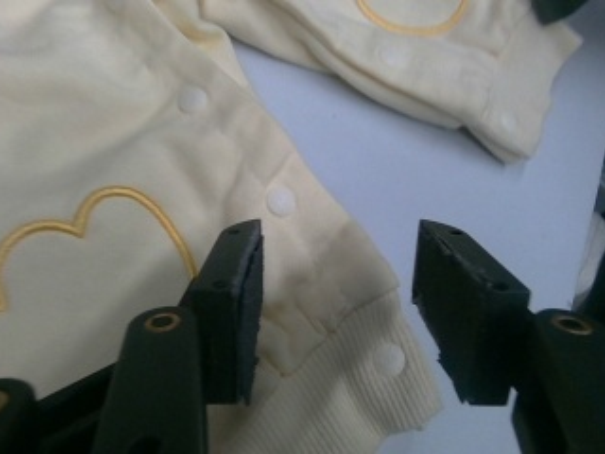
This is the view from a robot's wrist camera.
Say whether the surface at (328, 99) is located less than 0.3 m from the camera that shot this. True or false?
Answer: true
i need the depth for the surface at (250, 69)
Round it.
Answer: 0.17 m
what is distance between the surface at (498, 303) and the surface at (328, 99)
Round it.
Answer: 0.13 m
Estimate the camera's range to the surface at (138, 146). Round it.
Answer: 0.12 m
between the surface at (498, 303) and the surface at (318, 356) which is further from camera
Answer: the surface at (318, 356)
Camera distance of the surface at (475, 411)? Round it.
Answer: 0.15 m
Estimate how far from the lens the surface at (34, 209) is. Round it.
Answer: 0.11 m
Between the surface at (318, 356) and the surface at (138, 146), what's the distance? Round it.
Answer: 0.08 m
